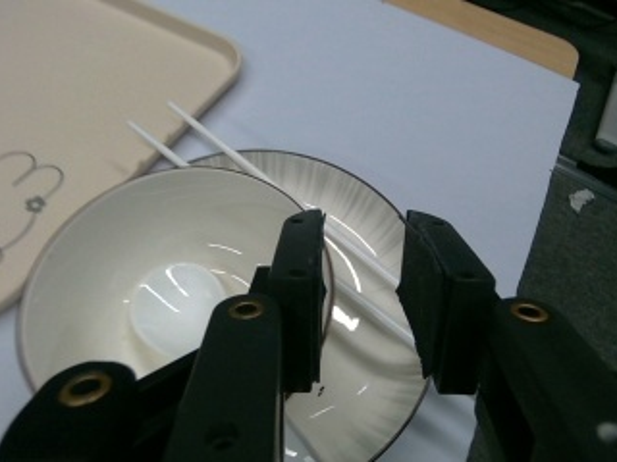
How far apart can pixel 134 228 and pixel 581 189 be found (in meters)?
1.313

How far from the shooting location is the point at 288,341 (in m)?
0.078

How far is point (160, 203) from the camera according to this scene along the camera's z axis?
0.192 metres

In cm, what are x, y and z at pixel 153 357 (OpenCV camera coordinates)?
(-7.1, 5.8, 19.4)

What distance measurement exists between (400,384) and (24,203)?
241 mm

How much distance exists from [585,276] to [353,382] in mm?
1059

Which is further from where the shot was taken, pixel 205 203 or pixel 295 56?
pixel 295 56

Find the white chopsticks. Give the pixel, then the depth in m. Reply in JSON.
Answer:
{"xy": [230, 153], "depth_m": 0.249}

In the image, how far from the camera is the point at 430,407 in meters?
0.216

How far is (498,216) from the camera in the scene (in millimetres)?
282

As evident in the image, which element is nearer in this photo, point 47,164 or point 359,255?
point 359,255

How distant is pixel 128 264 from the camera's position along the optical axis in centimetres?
19.6

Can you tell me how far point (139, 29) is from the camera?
0.346 meters

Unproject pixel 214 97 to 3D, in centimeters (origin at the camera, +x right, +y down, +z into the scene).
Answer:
(-6.8, -9.8, 30.9)

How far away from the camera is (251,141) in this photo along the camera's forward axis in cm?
29.9

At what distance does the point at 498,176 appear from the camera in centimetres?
30.0

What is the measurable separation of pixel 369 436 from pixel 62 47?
35.0 centimetres

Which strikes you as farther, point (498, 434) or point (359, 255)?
point (359, 255)
